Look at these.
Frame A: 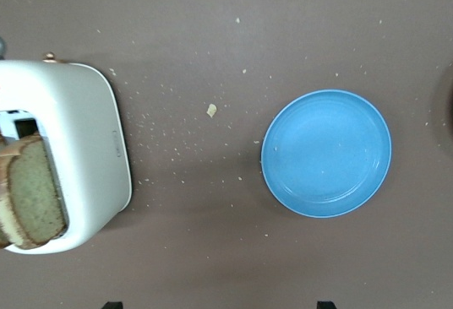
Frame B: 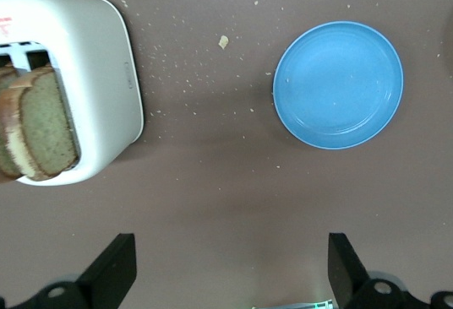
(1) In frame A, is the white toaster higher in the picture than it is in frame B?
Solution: no
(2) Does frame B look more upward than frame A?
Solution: no
